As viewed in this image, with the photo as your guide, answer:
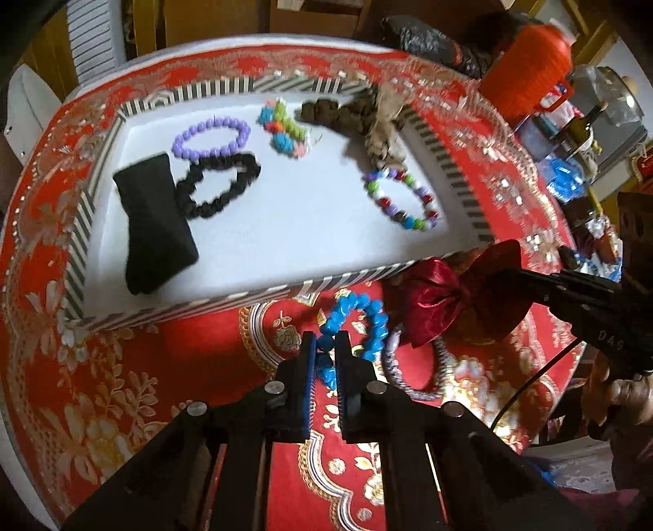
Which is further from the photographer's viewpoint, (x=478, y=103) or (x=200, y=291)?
(x=478, y=103)

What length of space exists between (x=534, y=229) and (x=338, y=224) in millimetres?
329

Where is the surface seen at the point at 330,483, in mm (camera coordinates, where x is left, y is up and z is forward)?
(-2, -138, 124)

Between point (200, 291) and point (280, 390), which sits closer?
point (280, 390)

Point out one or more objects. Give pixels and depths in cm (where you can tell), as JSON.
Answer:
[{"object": "black cloth", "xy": [153, 222], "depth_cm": 12.8}, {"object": "purple bead bracelet", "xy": [213, 136]}, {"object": "black scrunchie", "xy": [218, 185], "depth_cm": 17.7}, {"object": "multicolour bead bracelet", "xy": [401, 198]}, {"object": "white tray", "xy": [73, 253]}, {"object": "bottle", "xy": [579, 127]}]

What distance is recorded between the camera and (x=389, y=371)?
0.157 meters

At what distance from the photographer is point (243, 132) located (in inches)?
7.87

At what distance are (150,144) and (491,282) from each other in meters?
0.323

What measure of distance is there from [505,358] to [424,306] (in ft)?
0.424

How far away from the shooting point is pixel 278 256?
0.170 metres

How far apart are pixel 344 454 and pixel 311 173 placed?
217 millimetres

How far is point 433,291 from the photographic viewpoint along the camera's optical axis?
15.9 centimetres

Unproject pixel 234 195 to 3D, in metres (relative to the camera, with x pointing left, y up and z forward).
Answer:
(0.070, 0.059, 0.174)

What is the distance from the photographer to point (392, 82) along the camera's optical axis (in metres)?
0.338

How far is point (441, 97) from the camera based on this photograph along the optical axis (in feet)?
1.222

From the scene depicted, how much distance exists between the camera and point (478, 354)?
184 millimetres

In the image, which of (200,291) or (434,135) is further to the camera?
(434,135)

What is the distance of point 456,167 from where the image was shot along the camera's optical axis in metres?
0.211
